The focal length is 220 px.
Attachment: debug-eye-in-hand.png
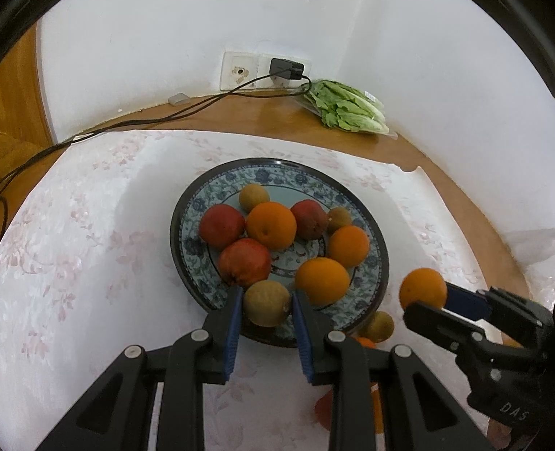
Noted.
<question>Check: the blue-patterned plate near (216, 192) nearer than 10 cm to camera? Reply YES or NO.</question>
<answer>NO</answer>
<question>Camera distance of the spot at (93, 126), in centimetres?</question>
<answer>24.8 cm</answer>
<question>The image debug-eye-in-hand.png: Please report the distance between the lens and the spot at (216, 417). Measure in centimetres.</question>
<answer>8.8 cm</answer>
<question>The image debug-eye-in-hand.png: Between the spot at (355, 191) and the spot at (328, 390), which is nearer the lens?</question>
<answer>the spot at (328, 390)</answer>
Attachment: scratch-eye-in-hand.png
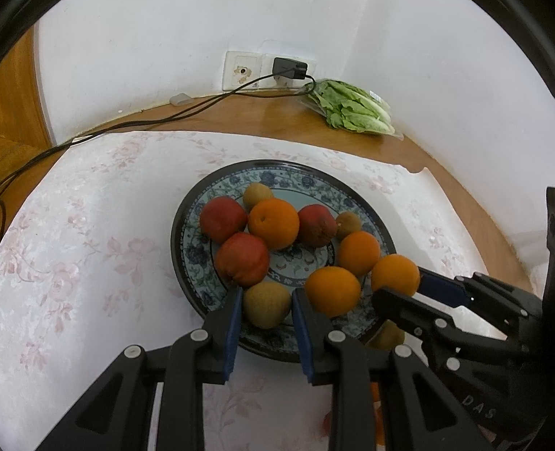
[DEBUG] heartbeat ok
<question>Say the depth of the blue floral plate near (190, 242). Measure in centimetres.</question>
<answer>14.1 cm</answer>
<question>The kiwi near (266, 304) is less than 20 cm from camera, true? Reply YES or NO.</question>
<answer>YES</answer>
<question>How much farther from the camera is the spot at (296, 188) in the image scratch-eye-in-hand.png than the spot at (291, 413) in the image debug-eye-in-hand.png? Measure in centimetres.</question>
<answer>11.1 cm</answer>
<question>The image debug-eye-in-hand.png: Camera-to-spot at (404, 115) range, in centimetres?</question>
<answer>51.8 cm</answer>
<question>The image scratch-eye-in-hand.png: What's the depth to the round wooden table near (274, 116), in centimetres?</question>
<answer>35.4 cm</answer>
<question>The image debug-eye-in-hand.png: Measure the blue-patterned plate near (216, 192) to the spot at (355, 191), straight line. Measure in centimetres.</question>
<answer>16.5 cm</answer>
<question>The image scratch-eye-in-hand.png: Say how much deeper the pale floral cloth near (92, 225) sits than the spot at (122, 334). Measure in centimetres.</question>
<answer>4.0 cm</answer>
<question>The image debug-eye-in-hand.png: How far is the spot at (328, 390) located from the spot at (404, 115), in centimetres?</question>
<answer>67.9 cm</answer>
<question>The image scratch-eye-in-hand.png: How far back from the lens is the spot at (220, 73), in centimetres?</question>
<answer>35.5 cm</answer>
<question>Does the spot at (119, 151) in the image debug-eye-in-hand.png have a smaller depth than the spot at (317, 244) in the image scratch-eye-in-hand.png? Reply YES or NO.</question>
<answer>NO</answer>
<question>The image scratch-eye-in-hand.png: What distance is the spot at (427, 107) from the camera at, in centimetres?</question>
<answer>45.1 cm</answer>
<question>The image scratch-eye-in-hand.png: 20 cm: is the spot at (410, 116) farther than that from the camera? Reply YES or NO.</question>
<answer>YES</answer>
